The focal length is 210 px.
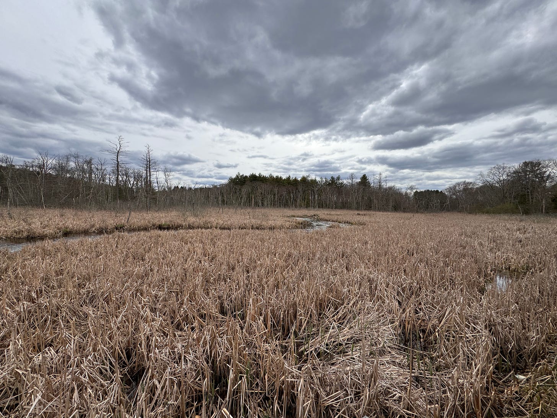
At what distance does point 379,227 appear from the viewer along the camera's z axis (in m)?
14.6

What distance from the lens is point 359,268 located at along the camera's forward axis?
4855mm

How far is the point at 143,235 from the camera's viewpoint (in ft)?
33.6

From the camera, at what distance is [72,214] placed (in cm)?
1875

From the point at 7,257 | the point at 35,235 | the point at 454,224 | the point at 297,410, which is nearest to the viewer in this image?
the point at 297,410

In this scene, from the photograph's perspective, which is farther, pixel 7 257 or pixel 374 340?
pixel 7 257

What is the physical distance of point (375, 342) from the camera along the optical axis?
2.51 m

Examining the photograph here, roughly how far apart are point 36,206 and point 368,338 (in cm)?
4391

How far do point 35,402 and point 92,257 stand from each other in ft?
17.9

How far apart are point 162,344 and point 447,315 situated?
3.69 metres

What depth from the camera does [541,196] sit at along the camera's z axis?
101 feet

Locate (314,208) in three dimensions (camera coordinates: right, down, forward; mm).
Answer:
(9508, -51, 56844)

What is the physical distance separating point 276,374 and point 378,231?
11.8m

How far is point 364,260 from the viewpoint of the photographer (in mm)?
5734

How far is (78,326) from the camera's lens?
2748 mm

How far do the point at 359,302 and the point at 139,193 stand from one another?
109ft

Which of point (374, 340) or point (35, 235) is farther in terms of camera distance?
point (35, 235)

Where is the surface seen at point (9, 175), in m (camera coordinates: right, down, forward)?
(-37.37, -4.60, 29.73)

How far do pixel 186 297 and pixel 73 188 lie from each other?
45002 millimetres

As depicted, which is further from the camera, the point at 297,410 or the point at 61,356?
the point at 61,356

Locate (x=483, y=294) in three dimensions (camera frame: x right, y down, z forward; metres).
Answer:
(3.91, 1.64, 4.09)

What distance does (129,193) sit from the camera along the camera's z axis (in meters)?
40.7

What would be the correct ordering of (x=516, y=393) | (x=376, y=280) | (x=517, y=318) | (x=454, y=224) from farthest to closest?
(x=454, y=224), (x=376, y=280), (x=517, y=318), (x=516, y=393)
